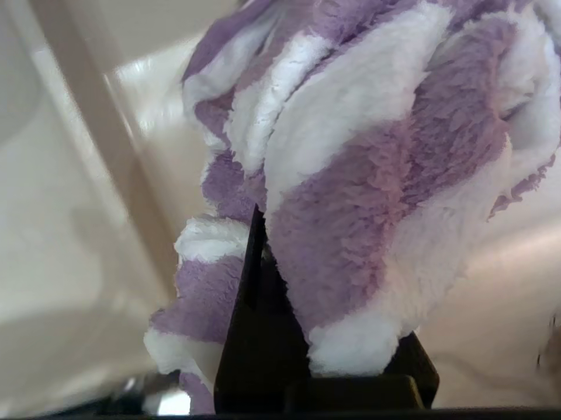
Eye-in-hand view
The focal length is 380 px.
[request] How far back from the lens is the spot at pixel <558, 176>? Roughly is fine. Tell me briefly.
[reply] I'd estimate 32 cm.
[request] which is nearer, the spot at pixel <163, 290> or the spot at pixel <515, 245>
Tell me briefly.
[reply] The spot at pixel <163, 290> is closer to the camera.
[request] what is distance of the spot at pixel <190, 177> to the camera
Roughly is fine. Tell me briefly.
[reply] The camera is 31 cm from the spot at pixel <190, 177>.
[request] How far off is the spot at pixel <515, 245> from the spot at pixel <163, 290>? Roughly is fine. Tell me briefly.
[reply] ~31 cm
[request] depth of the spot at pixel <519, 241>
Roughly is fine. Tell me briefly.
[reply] Somewhere near 35 cm.
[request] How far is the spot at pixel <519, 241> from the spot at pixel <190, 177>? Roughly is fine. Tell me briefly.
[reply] 30 cm or so.
